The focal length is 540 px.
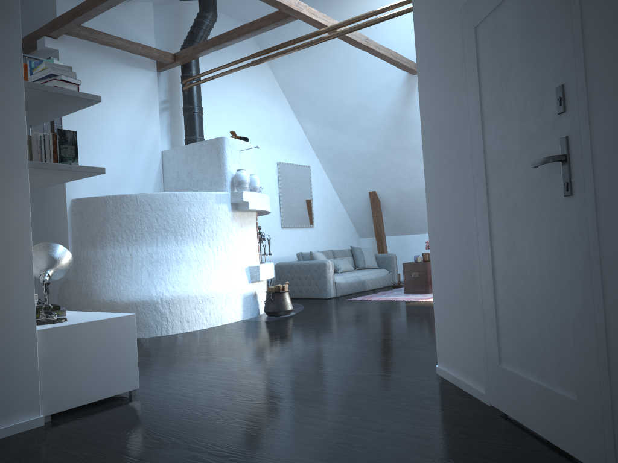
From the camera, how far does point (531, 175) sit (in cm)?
218

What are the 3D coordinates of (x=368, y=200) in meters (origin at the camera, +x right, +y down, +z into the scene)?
(1.21, -0.63, 10.91)

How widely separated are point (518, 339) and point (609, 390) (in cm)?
61

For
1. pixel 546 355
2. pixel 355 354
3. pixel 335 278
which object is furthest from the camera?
pixel 335 278

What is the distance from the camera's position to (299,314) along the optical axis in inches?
268

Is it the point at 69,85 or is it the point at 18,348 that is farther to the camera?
the point at 69,85

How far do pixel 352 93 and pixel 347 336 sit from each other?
5514mm

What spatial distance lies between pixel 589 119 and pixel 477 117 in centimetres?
85

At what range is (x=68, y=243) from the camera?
6.25m

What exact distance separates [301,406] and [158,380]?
4.26ft

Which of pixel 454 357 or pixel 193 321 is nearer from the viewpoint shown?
pixel 454 357

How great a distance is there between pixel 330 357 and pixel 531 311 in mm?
2102

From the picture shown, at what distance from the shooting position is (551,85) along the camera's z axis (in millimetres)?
2006

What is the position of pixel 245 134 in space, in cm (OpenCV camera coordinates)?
(-108, -164, 906)

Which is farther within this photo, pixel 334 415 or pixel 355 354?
pixel 355 354

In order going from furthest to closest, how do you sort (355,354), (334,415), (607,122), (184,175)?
(184,175)
(355,354)
(334,415)
(607,122)

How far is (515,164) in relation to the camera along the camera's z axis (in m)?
2.31

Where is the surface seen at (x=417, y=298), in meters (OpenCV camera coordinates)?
(1.56, 0.96, 7.67)

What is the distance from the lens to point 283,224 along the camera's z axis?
9.67 m

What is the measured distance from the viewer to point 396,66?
8.09m

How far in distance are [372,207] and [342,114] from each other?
2063mm

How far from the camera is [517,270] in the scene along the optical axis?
92.3 inches

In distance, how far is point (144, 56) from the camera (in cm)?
709
